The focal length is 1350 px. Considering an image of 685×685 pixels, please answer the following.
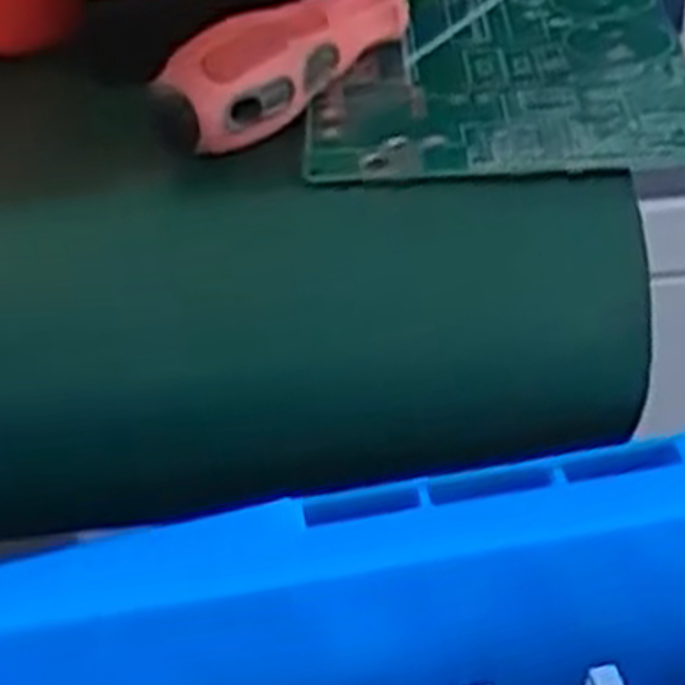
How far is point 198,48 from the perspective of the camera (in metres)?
0.382

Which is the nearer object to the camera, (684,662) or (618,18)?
(684,662)

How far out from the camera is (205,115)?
38.4 centimetres

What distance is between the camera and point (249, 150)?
40.5cm

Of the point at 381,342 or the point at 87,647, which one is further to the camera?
the point at 381,342

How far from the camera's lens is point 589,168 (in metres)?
0.395

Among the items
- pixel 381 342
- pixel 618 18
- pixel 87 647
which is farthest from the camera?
pixel 618 18

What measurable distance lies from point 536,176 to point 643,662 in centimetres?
14.0

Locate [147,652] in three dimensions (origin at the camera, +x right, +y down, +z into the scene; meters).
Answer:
(-0.051, 0.082, 0.353)

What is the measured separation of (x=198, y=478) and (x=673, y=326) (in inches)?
12.60

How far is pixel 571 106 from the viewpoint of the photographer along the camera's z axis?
41.9cm

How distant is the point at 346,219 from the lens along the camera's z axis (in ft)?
1.284

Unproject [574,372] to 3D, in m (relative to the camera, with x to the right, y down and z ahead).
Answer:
(0.066, 0.008, 0.385)

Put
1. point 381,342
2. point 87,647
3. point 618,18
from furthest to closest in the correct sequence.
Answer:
point 618,18
point 381,342
point 87,647

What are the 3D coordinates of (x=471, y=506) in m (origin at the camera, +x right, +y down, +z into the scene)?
(0.035, 0.045, 0.371)

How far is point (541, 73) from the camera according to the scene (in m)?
0.440

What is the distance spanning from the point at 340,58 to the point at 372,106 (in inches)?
0.71

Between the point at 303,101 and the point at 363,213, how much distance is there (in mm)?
46

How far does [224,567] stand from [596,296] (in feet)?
0.425

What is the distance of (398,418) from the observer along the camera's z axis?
1.259 ft

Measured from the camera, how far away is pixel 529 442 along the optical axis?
0.383 m

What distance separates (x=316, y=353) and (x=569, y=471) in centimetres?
7.8

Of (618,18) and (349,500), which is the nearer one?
(349,500)
